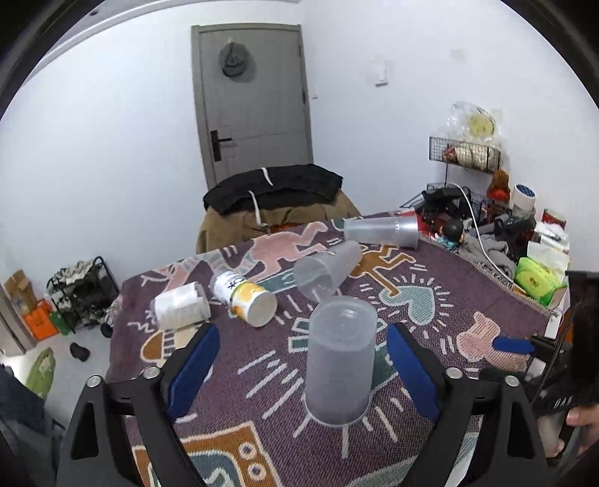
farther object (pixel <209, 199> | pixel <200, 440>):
pixel <209, 199>
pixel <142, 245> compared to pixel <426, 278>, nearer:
pixel <426, 278>
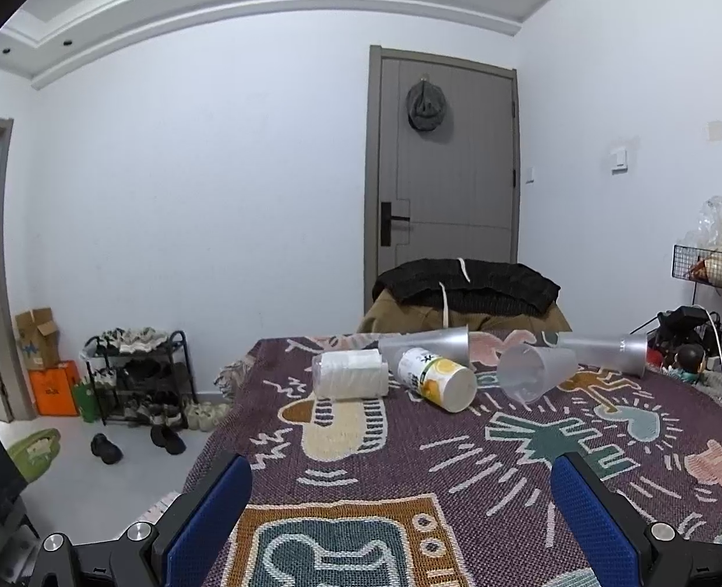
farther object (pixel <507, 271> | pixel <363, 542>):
pixel <507, 271>
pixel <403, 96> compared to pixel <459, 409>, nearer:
pixel <459, 409>
